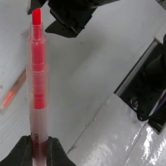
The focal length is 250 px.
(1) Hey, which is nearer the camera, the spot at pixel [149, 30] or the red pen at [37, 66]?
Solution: red pen at [37, 66]
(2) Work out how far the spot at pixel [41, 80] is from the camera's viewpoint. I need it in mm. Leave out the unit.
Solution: 108
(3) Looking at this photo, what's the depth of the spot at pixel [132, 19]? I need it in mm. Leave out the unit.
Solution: 627
